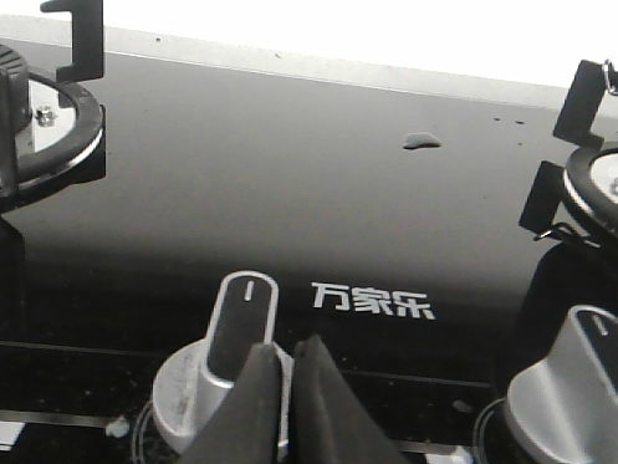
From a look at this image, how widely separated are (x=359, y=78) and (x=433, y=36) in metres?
0.09

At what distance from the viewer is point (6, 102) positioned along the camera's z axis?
9.25 inches

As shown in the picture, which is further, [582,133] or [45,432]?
[582,133]

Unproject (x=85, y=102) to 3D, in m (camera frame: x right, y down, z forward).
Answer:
(-0.126, -0.073, 0.340)

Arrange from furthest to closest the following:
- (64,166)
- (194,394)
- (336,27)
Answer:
1. (336,27)
2. (64,166)
3. (194,394)

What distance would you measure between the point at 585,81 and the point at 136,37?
34.7 centimetres

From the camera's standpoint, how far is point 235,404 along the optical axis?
89mm

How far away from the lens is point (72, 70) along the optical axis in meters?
0.36

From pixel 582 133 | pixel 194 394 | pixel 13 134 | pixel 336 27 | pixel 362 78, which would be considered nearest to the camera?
pixel 194 394

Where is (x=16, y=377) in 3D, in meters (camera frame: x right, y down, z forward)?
(-0.086, 0.043, 0.181)

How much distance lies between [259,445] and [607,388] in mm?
106

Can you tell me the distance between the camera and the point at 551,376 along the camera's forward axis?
17.5 cm

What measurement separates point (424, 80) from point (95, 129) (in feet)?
1.01

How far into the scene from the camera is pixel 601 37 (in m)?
0.56

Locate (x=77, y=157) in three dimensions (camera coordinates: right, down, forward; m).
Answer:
(-0.114, -0.037, 0.299)

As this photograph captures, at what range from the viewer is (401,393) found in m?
0.20

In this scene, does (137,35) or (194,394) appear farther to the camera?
(137,35)

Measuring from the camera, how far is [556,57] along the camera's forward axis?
0.56 meters

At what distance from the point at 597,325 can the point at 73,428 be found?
14.6cm

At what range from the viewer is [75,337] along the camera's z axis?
19.9cm

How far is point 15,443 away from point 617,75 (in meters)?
0.35

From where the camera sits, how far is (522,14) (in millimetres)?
543
